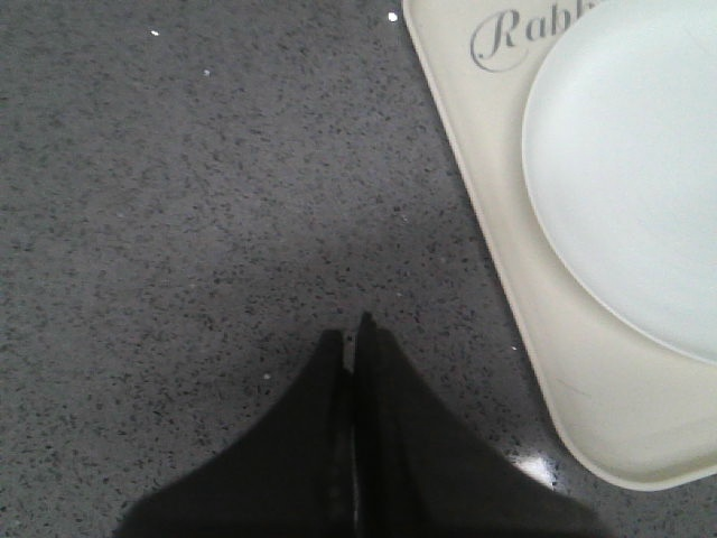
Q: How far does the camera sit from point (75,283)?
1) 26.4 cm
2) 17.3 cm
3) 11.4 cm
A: 1
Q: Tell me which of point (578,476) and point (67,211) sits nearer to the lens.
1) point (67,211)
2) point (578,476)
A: 2
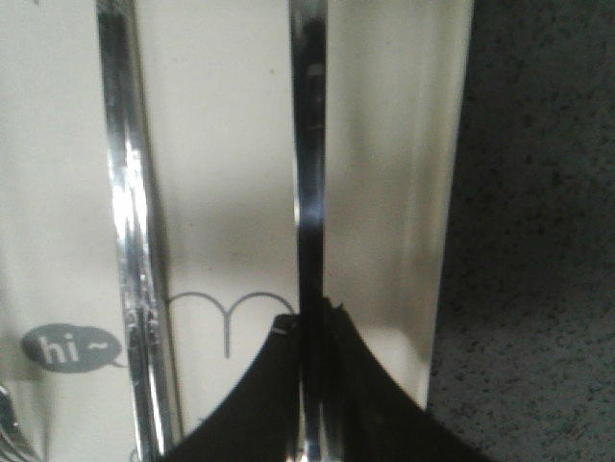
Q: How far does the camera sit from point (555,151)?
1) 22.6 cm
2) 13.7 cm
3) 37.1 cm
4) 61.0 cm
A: 2
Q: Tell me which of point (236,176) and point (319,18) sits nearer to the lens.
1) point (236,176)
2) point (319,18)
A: 2
